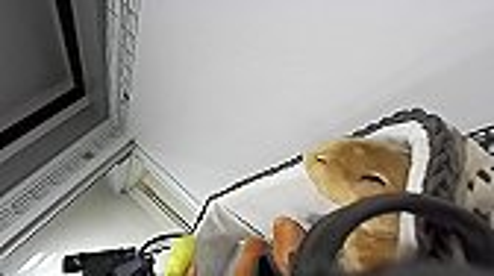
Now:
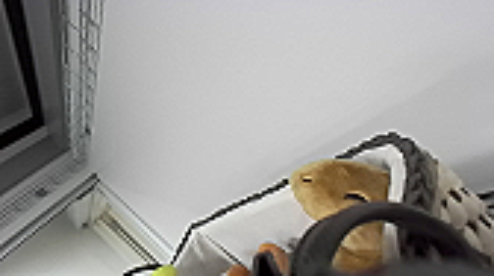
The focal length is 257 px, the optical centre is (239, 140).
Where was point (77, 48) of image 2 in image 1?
[119, 13]
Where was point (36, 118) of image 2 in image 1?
[78, 89]
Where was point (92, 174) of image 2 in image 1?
[130, 140]
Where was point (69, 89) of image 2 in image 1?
[110, 55]
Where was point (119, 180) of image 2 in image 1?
[155, 144]
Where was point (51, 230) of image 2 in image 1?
[93, 195]
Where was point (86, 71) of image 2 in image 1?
[127, 36]
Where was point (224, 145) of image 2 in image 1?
[258, 98]
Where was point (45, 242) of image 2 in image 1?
[89, 205]
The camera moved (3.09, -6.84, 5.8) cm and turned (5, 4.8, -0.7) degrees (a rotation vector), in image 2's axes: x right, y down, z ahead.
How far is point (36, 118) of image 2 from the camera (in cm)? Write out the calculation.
In image 1: (78, 89)
Lens distortion: small
Corrected for the turn = (78, 89) rotated by (-5, -4.8, 0.7) degrees = (49, 108)
Parallax in x = 49 - 36 = 13 px
Pixels from centre = 49 - 239 = -190 px
Depth = (focal length * move right - pixels from centre * move ahead) / parallax = (257 * 3.09 - (-190) * 5.8) / 13 = (794.13 - (-1102)) / 13 = 1896.13 / 13 = 145.9 cm
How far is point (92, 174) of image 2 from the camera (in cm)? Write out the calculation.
In image 1: (130, 140)
Lens distortion: small
Corrected for the turn = (130, 140) rotated by (-5, -4.8, 0.7) degrees = (103, 161)
Parallax in y = 161 - 174 = -13 px
Pixels from centre = 161 - 140 = 21 px
Depth = (focal length * move down - pixels from centre * move ahead) / parallax = (257 * (-6.84) - 21 * 5.8) / (-13) = (-1757.88 - 121.8) / (-13) = -1879.68 / (-13) = 144.6 cm
